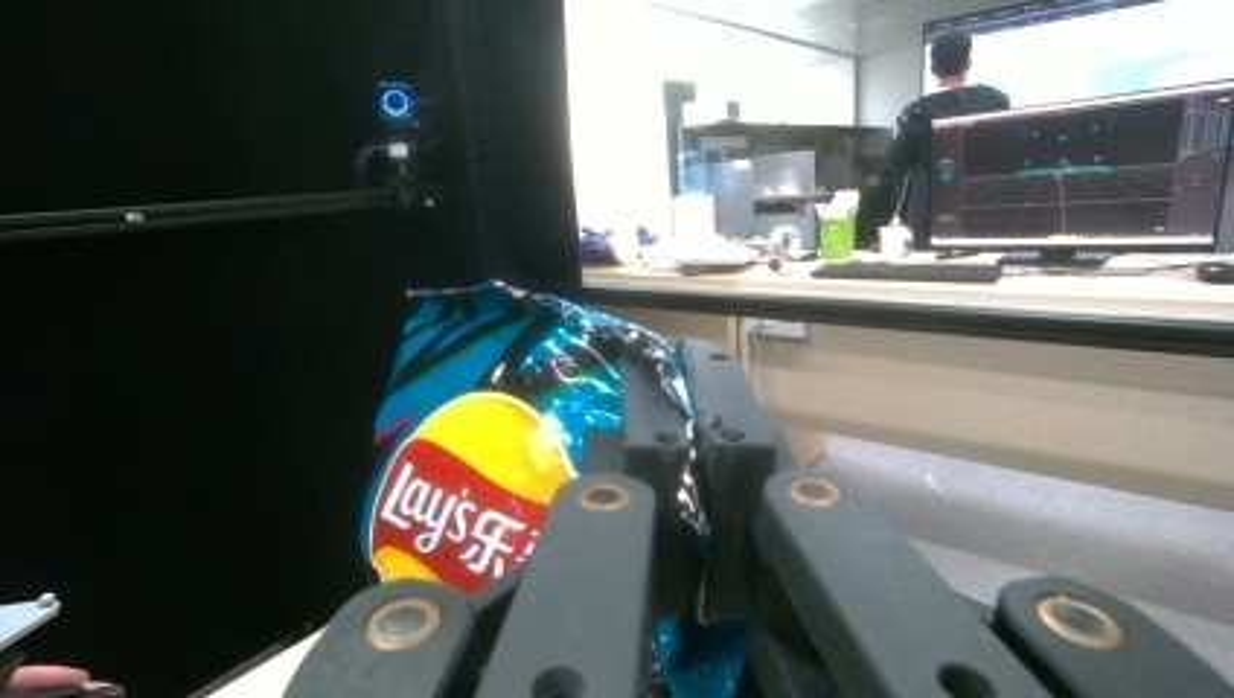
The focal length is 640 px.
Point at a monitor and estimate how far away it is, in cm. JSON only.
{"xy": [1095, 175], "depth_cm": 149.3}
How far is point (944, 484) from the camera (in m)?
2.04
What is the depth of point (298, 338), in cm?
130.5
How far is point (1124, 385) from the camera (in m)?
1.27
